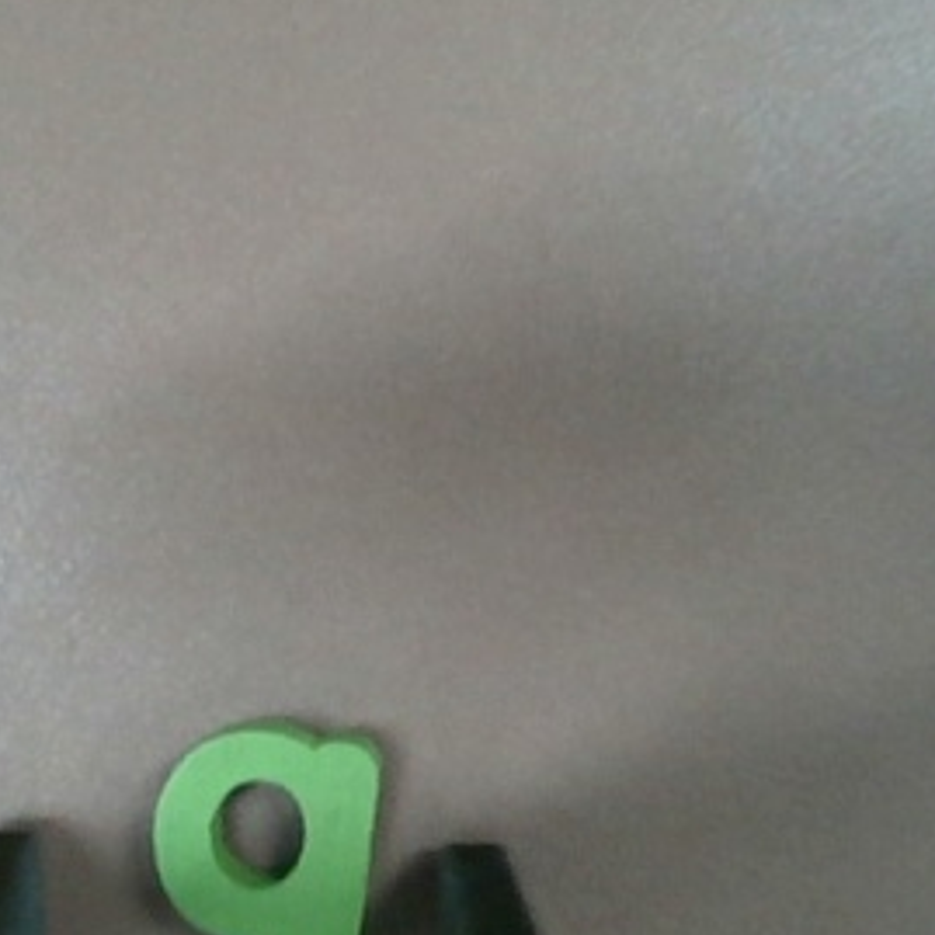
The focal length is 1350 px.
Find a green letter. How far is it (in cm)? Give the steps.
Pixel: (307, 908)
Opposite edges: (157, 863), (368, 884)
Apparent size = sqrt((368 - 157)**2 + (884 - 863)**2) = 212 px
True size ~ 2.4 cm
Depth = focal length * true size / apparent size = 1350 * 2.4 / 212 = 15.3 cm
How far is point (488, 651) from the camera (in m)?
0.157
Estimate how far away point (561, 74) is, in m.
0.159
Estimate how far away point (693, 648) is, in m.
0.156
